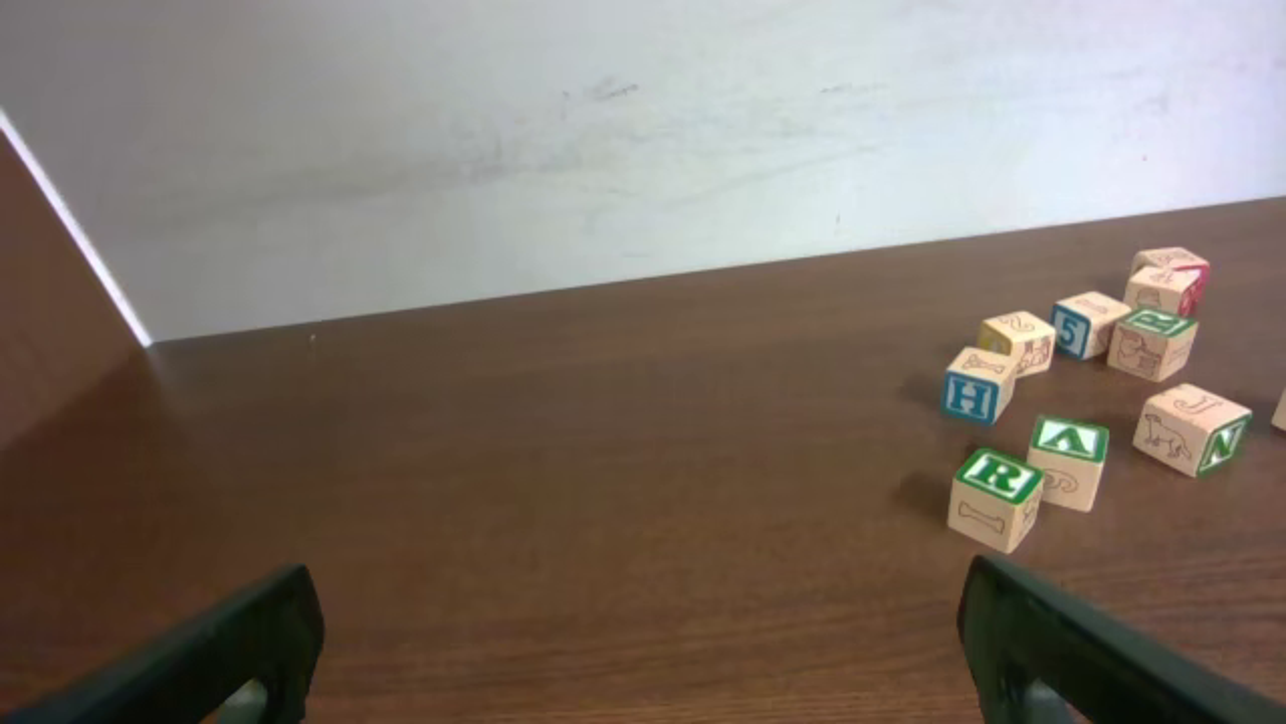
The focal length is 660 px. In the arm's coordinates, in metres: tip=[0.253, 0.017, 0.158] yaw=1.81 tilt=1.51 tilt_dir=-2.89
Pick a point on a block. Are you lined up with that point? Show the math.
Block: pixel (1194, 423)
Going straight down, the gripper lands: below the picture
Offset right in the picture ≈ 0.248 m
Offset up in the picture ≈ 0.191 m
Picture right, in the arm's axes = (cos(yaw), sin(yaw)) = (cos(1.81), sin(1.81)) = (-0.237, 0.972)
Picture up, in the arm's axes = (-sin(yaw), cos(yaw)) = (-0.972, -0.237)
Move = offset right · picture right + offset up · picture up = 0.248 · (-0.237, 0.972) + 0.191 · (-0.972, -0.237) = (-0.244, 0.196) m
New position = tip + move = (0.253, 0.017) + (-0.244, 0.196) = (0.009, 0.213) m
Distance to move = √((-0.244)² + 0.196²) = 0.313 m
Lined up (within 0.02 m)? 0.313 ≥ 0.02, so no
